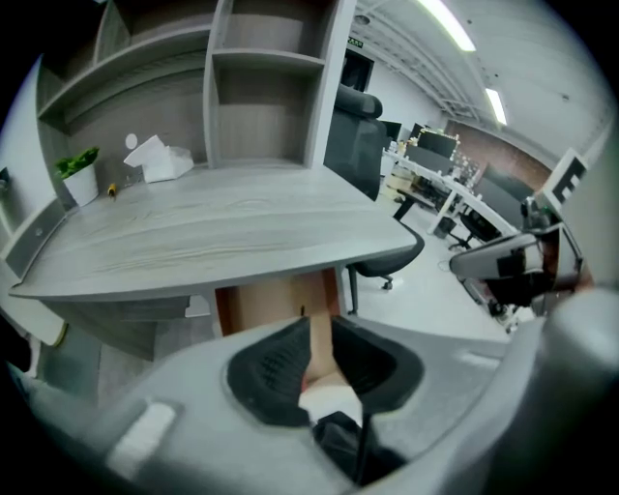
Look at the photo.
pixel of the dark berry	no dark berry in view
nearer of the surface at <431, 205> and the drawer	drawer
